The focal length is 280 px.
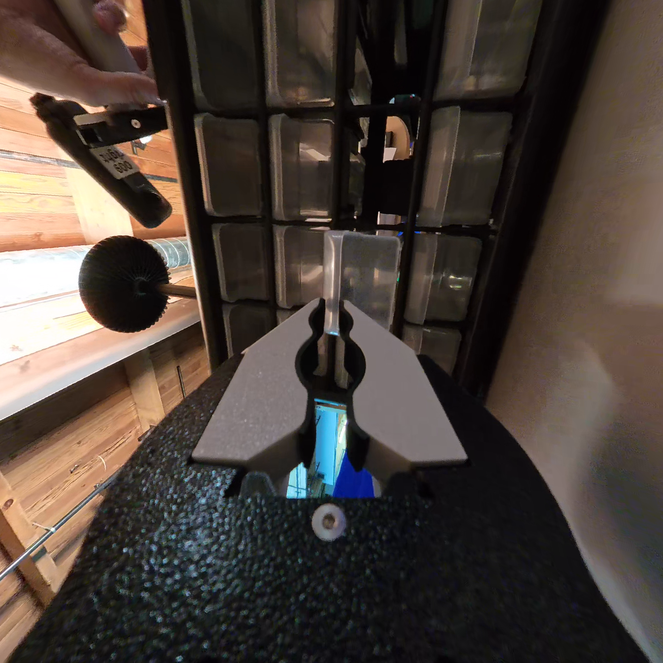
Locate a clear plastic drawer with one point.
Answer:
[366,272]

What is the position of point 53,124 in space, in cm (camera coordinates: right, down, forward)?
(-25.0, -18.5, 25.0)

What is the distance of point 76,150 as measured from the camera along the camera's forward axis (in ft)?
0.854

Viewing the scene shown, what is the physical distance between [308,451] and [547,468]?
99 millimetres

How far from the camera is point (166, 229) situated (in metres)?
3.099

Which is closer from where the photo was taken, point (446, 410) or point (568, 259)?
point (446, 410)

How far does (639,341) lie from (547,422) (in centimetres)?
5.1

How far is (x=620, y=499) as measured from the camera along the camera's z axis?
0.247ft

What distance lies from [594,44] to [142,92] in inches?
11.40

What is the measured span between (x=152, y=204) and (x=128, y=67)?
4.50 inches

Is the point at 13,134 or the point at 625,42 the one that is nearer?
the point at 625,42

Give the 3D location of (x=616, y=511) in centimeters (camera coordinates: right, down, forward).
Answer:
(7.7, 4.9, 7.5)

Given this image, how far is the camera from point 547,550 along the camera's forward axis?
50mm

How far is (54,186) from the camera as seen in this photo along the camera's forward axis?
212.1 cm

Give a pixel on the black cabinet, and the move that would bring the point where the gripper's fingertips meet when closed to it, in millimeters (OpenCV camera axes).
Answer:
(197, 188), offset (-86, -78, 27)

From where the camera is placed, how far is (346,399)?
0.695 feet

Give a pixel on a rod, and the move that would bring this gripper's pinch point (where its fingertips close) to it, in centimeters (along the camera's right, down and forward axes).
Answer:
(123,283), offset (-83.3, -17.7, 96.3)

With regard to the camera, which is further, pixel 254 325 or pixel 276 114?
pixel 254 325

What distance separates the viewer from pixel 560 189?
0.125 m

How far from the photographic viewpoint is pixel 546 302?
4.93 inches
